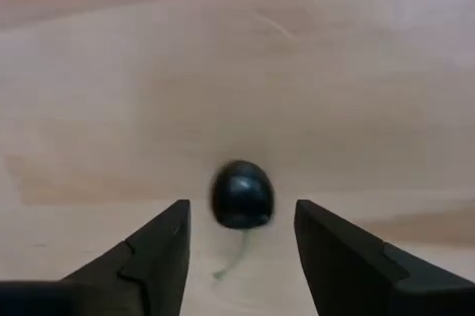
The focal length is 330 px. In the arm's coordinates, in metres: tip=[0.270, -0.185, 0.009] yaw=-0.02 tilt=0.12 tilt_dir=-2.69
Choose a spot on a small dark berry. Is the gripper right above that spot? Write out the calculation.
Small dark berry: pixel (242, 194)
Spot straight below the gripper: (250, 201)
Error right in the picture ~ -0.002 m
Error up in the picture ~ 0.002 m
Picture right, in the arm's axes = (cos(yaw), sin(yaw)) = (cos(-0.02), sin(-0.02)) = (1.000, -0.020)
Picture up, in the arm's axes = (-sin(yaw), cos(yaw)) = (0.020, 1.000)
Move = error right * picture right + error up * picture up = -0.002 * (1.000, -0.020) + 0.002 * (0.020, 1.000) = (-0.002, 0.002) m
New position = tip + move = (0.270, -0.185) + (-0.002, 0.002) = (0.268, -0.183) m
Length of the move = sqrt((-0.002)**2 + 0.002**2) = 0.003 m
Lined up (within 0.02 m)? 0.003 < 0.02, so yes
